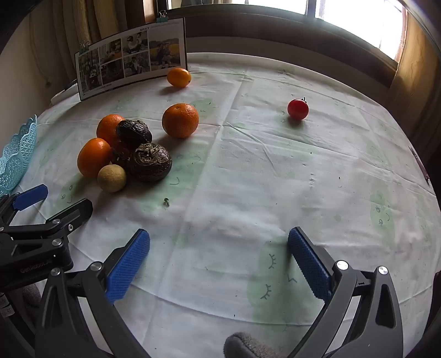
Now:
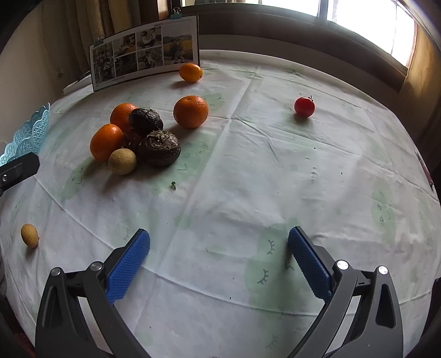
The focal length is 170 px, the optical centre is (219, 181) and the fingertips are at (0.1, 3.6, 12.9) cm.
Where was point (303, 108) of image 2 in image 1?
[297, 111]
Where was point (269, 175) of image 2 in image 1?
[267, 184]
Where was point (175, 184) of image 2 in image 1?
[168, 200]
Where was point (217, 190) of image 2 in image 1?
[213, 204]
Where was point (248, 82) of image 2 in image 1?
[238, 85]
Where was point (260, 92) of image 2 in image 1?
[251, 96]
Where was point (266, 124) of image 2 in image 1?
[260, 130]
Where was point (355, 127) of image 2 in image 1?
[350, 128]
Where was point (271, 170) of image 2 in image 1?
[268, 179]
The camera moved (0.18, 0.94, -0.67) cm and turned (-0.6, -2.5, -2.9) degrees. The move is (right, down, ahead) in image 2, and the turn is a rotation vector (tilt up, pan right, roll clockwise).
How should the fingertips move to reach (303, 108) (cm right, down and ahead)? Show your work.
In image 1: (297, 111)
Lens distortion: too large to triangulate
Depth by eye ≈ 19.1 cm
Right of the camera ≈ 11.3 cm
Down from the camera ≈ -9.8 cm
Offset = (right, down, depth) − fingertips = (11.3, -9.8, 19.1) − (0.1, 3.6, 12.9) = (11.2, -13.4, 6.2) cm
Between the fingers? no
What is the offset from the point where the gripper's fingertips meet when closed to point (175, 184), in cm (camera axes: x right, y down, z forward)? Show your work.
In image 1: (168, 200)
Lens distortion: small
With the camera's turn undone = (168, 200) rotated by (0.6, 2.5, 2.9) degrees = (175, 196)
Disparity in y = 196 − 184 = 12 px
Pixels from centre = 196 − 181 = 15 px
Depth = (focal length × move down − pixels from centre × move ahead) ÷ disparity = (170 × 0.94 − 15 × (-0.67)) ÷ 12 = (159.8 − (-10.05)) ÷ 12 = 169.85 ÷ 12 = 14.2 cm
Right of the camera = (x − centre x) × depth ÷ focal length = (175 − 219) × 14.2 ÷ 170 = -3.7 cm
Down from the camera = (y − centre y) × depth ÷ focal length = (184 − 181) × 14.2 ÷ 170 = 0.3 cm
Offset = (right, down, depth) − fingertips = (-3.7, 0.3, 14.2) − (0.1, 3.6, 12.9) = (-3.8, -3.3, 1.3) cm
Between the fingers? no
